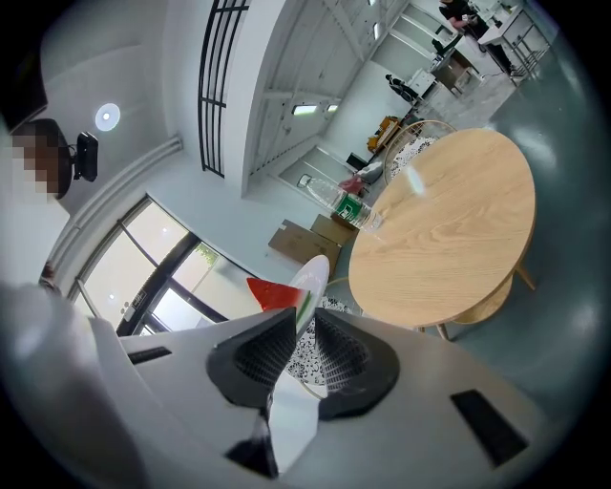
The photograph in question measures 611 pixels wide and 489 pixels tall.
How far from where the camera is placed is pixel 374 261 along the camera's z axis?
1.288 feet

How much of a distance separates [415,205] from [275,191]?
10.763ft

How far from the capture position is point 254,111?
4.954 feet

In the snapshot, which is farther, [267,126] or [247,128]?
[267,126]

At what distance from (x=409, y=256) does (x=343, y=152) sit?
6.238m

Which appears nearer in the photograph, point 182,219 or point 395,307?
point 395,307

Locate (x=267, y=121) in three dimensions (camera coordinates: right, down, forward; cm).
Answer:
(-71.5, -222.4, 224.8)

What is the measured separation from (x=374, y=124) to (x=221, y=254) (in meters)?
6.206

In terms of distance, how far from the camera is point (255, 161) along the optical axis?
291.3 cm

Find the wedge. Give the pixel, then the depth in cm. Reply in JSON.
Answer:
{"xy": [274, 292], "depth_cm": 15.2}

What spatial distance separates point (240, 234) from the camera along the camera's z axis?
8.236ft

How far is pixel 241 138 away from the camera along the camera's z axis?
1800mm

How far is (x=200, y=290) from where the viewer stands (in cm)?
210.8

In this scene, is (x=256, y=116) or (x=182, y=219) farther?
(x=182, y=219)

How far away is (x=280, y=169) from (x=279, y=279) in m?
2.966

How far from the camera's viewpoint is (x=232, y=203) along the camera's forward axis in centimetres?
270.4

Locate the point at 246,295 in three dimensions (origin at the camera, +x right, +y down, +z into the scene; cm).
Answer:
(-105.8, 101.8, 239.8)

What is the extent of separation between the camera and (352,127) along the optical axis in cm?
443.8

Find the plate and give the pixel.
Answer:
[313, 283]
